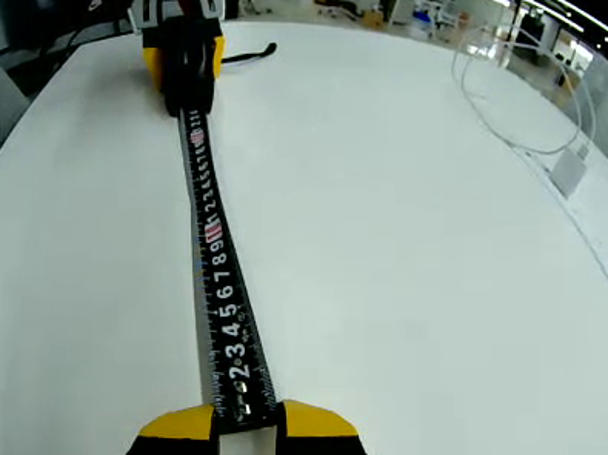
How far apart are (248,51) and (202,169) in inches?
10.92

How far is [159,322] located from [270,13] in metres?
3.95

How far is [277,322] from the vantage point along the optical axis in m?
0.15

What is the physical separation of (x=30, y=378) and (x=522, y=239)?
345 mm

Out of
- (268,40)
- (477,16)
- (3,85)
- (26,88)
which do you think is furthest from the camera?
(477,16)

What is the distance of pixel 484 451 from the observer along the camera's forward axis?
0.12m

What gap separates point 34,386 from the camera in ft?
0.33

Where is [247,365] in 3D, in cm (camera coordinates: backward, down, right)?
(-12.4, 5.7, -2.2)

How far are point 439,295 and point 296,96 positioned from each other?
0.23 m

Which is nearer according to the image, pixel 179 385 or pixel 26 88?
pixel 179 385

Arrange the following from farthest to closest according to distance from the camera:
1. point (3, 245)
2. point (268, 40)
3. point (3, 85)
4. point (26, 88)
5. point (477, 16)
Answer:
point (477, 16) → point (26, 88) → point (268, 40) → point (3, 85) → point (3, 245)

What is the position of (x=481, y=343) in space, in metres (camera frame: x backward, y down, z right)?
(-0.162, 0.065, 0.106)

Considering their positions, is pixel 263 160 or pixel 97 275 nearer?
pixel 97 275

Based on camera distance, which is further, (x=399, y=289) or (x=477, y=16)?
(x=477, y=16)

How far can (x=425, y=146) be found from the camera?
28.7 centimetres

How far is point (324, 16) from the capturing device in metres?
3.32

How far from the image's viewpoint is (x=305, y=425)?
0.268 feet

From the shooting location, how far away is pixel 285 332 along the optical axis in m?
0.15

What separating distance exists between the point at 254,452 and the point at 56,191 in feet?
0.70

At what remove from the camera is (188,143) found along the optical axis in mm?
226

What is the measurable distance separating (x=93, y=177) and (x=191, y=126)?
87mm

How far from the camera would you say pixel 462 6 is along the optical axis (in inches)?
148.57

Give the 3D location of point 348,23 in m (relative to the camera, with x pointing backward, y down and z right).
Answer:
(-3.248, -2.361, 0.611)
